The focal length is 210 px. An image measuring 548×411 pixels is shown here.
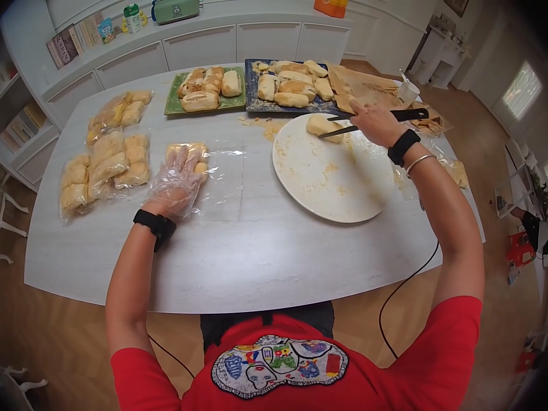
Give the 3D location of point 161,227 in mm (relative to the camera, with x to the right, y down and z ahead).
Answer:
(-191, 37, 319)

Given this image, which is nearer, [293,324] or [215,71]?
[293,324]

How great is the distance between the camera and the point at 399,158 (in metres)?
0.276

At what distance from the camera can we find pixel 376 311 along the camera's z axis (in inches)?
38.59

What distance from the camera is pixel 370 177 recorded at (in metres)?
0.483

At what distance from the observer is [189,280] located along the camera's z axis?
1.165ft

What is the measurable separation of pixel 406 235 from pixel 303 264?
280 mm

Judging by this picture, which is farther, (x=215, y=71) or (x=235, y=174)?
(x=215, y=71)

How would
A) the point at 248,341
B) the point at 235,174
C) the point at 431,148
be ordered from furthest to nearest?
the point at 431,148
the point at 235,174
the point at 248,341

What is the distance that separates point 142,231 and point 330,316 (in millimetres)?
569

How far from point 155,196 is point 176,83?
468mm

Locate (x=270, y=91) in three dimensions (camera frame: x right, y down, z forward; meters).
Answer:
(-0.007, -0.321, 0.527)

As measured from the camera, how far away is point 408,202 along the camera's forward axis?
475 millimetres

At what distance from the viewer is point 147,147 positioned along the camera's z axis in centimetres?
44.7

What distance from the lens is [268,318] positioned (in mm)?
439

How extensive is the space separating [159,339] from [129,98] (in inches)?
42.82

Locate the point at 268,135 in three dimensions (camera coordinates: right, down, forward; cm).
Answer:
(-1.2, -17.8, 50.9)

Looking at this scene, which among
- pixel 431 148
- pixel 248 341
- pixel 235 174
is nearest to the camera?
pixel 248 341

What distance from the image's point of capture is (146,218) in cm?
29.6

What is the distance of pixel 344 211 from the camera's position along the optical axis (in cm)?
42.0

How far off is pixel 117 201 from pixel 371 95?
2.876 ft

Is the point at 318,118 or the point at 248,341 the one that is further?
the point at 318,118

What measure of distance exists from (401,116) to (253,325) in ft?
1.759
